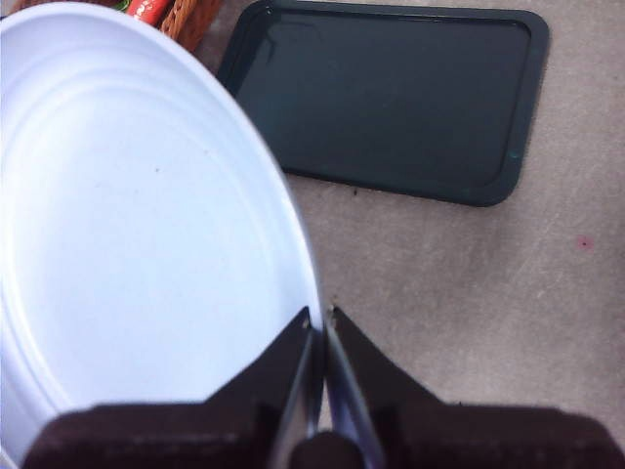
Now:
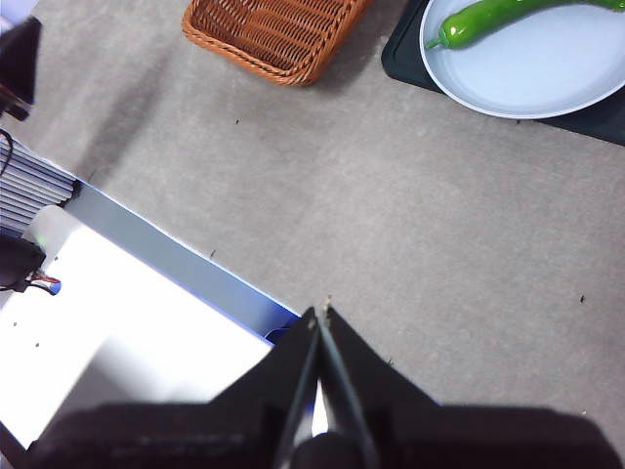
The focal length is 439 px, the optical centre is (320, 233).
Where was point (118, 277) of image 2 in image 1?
out of view
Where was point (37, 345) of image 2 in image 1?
out of view
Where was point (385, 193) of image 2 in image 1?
hidden
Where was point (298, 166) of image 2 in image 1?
hidden
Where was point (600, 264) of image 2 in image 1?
[470, 355]
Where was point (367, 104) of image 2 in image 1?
hidden
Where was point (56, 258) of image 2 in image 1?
out of view
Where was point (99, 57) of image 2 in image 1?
out of view
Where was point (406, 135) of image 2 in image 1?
hidden
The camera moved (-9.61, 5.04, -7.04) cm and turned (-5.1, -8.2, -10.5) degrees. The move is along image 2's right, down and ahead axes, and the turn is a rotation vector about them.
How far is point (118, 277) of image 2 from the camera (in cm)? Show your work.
Same point in image 1: out of view, so can't triangulate
Depth ≈ 53.2 cm
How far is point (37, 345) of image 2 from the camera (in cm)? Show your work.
Same point in image 1: out of view, so can't triangulate
Depth ≈ 52.8 cm
